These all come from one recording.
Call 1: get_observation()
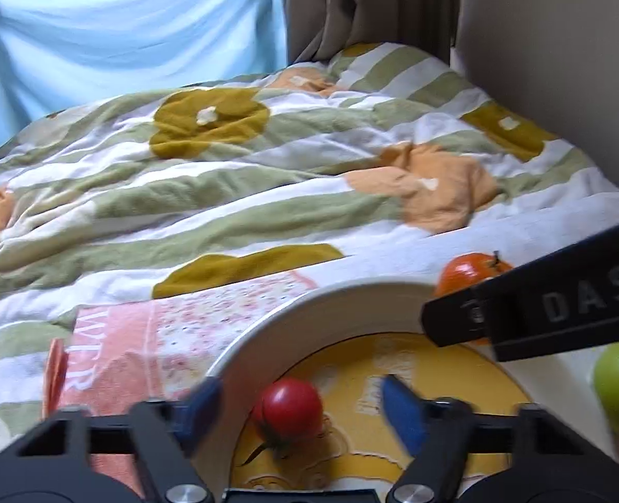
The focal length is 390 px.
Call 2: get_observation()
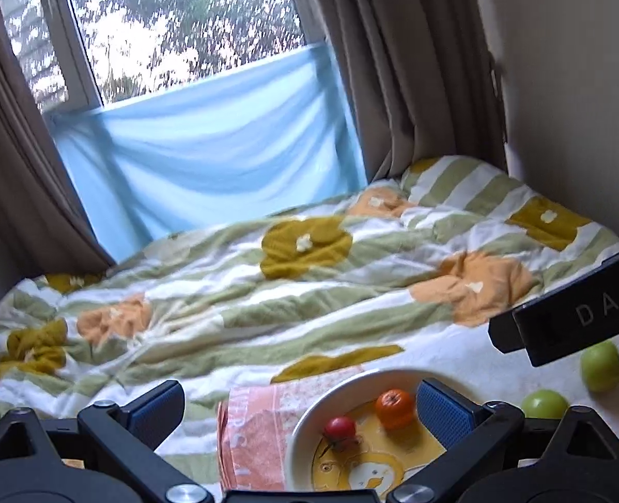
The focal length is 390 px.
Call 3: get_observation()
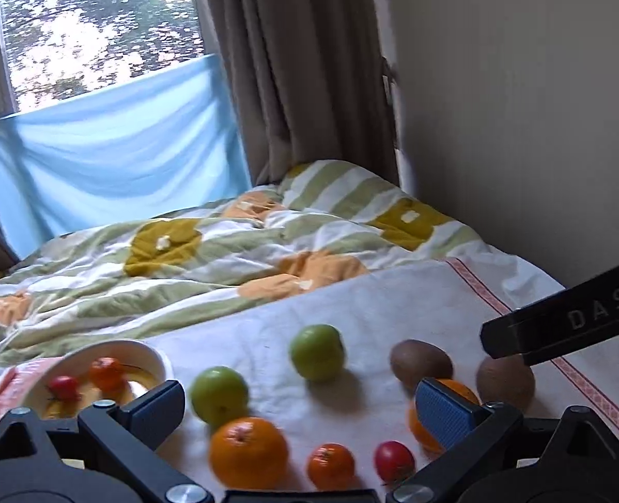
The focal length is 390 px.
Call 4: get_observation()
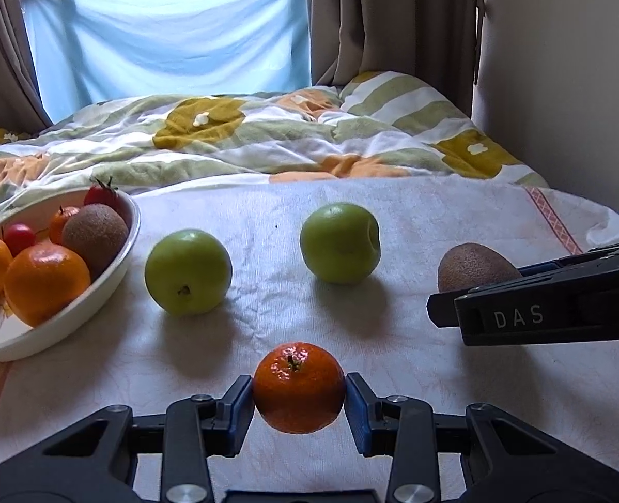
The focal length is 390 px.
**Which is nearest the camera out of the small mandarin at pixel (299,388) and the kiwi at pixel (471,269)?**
small mandarin

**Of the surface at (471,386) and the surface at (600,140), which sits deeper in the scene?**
surface at (600,140)

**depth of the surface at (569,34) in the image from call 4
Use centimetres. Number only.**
72.7

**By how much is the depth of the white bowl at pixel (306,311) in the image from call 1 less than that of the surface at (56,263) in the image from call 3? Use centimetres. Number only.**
94.4

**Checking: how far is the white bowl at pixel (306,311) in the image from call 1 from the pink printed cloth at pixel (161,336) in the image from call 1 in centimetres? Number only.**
9.8

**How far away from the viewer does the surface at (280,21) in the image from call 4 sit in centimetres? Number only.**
130.6

